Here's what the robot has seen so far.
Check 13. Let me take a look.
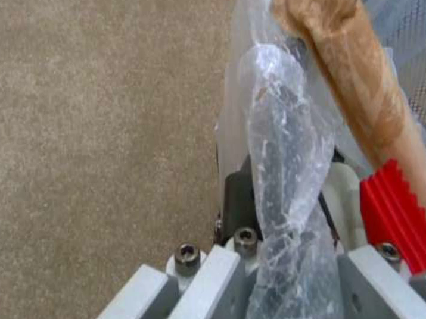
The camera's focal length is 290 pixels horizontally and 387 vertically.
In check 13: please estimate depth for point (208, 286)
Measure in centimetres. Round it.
About 8 cm
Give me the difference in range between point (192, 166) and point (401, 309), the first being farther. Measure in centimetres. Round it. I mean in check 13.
About 35 cm
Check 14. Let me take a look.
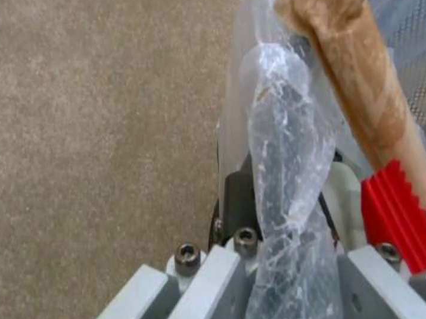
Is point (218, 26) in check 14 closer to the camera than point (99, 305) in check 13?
No
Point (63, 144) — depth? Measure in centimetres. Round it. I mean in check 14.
About 41 cm
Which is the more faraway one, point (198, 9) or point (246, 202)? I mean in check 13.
Point (198, 9)
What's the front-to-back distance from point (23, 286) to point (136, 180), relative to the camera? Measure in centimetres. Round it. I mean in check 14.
About 7 cm
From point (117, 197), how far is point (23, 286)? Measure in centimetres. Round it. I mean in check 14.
About 12 cm
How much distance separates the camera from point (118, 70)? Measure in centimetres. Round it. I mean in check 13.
About 48 cm
